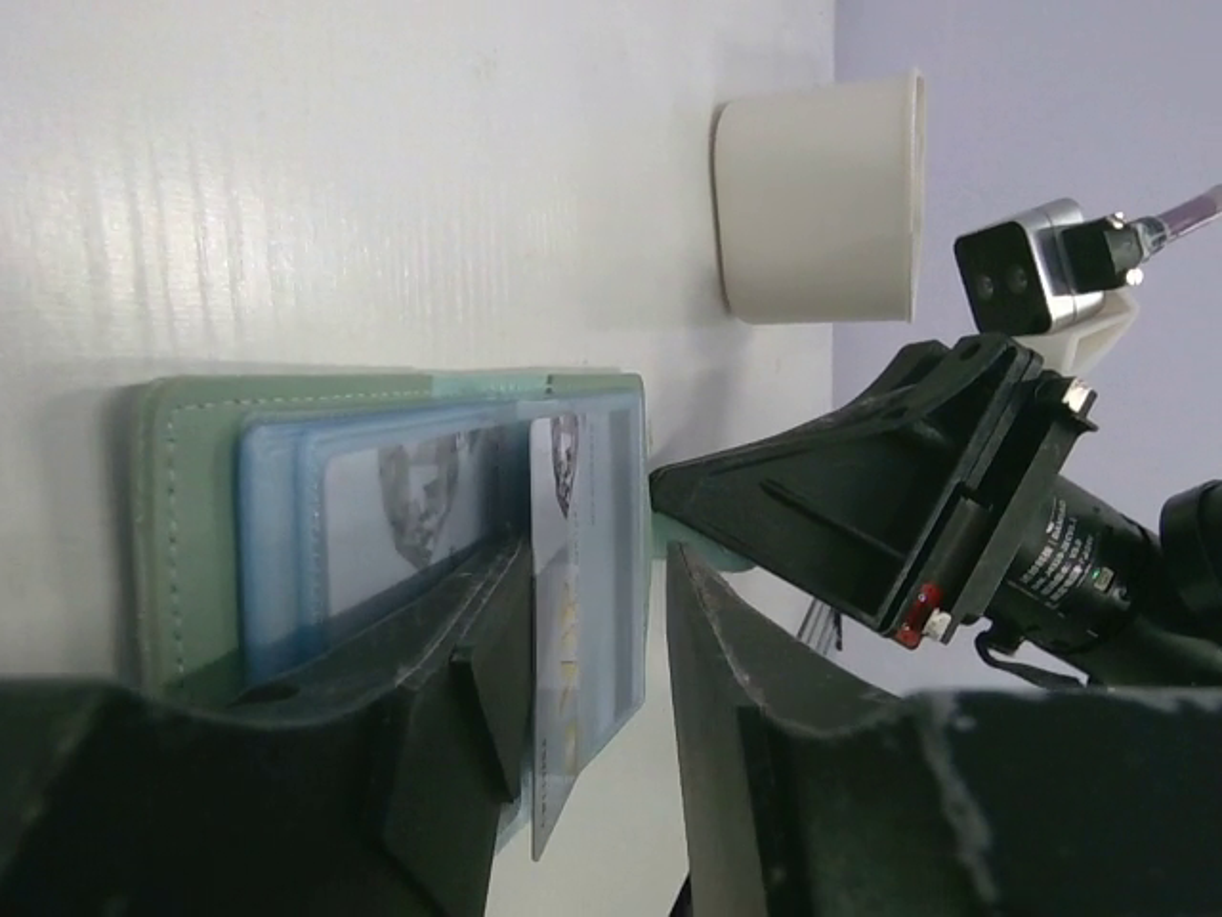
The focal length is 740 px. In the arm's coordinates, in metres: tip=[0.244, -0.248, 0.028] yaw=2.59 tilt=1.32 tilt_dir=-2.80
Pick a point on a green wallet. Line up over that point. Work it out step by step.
Green wallet: at (193, 419)
Going straight down, the gripper lands at: (481, 533)
Gap right in the image ≈ -0.073 m
Gap up in the image ≈ 0.023 m
Image right, in the arm's axes = (cos(yaw), sin(yaw)) = (cos(2.59), sin(2.59)) = (-0.852, 0.524)
Image up, in the arm's axes = (-sin(yaw), cos(yaw)) = (-0.524, -0.852)
Move = gap right * image right + gap up * image up = -0.073 * (-0.852, 0.524) + 0.023 * (-0.524, -0.852) = (0.050, -0.058) m
Target = tip + move = (0.244, -0.248) + (0.050, -0.058) = (0.294, -0.306) m
Length of the move = sqrt(0.050^2 + (-0.058)^2) = 0.077 m
Already lined up (within 0.02 m)? 0.077 >= 0.02, so no
